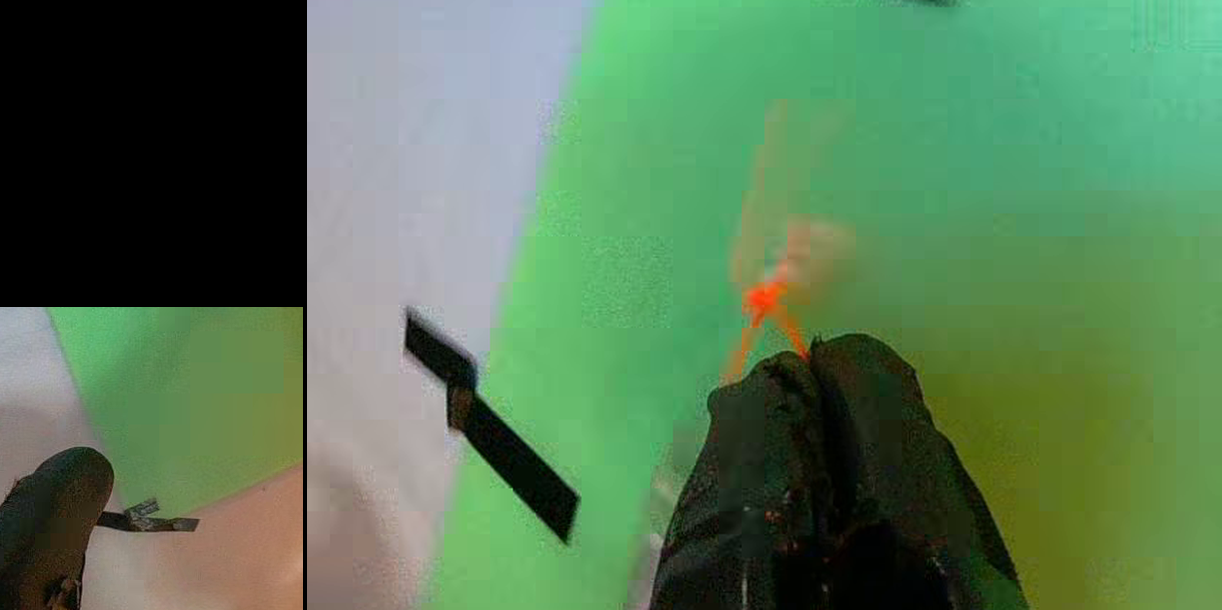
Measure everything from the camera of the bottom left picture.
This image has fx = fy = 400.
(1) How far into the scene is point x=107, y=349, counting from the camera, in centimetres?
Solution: Maybe 26.6 centimetres.
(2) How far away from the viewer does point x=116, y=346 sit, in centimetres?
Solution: Estimated at 26.7 centimetres.
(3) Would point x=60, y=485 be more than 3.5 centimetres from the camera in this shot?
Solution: Yes.
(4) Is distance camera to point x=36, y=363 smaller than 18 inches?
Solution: Yes.
